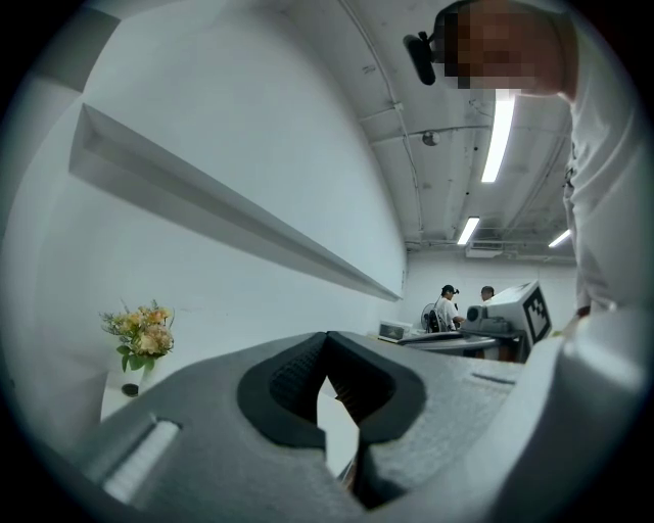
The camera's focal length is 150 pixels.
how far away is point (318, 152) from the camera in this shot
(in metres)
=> The camera sees point (318, 152) at a depth of 0.817 metres.
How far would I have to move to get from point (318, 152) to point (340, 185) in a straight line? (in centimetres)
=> A straight line from point (318, 152) to point (340, 185) would be 29.1 centimetres long.
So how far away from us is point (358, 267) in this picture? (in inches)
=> From where the picture was taken, point (358, 267) is about 50.5 inches away.
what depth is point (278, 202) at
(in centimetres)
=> The range from the camera to point (278, 202) is 60.6 centimetres.
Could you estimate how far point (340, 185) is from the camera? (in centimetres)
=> Along the camera's viewing axis, point (340, 185) is 104.0 centimetres out.
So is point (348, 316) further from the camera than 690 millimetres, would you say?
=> Yes.
